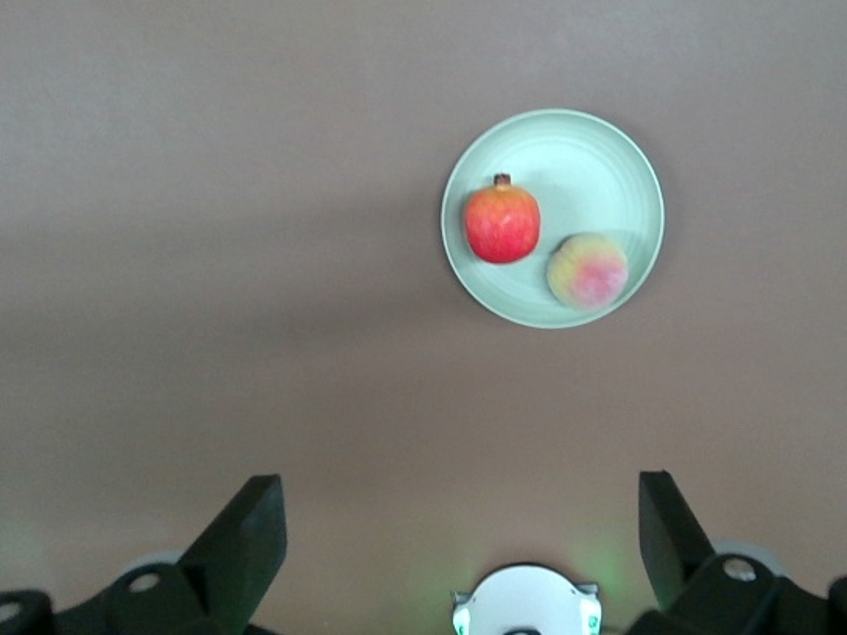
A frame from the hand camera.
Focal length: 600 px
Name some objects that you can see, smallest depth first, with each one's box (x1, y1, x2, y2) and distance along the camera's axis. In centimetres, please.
1. peach: [547, 233, 629, 311]; 57.9 cm
2. light green plate: [441, 109, 665, 328]; 61.7 cm

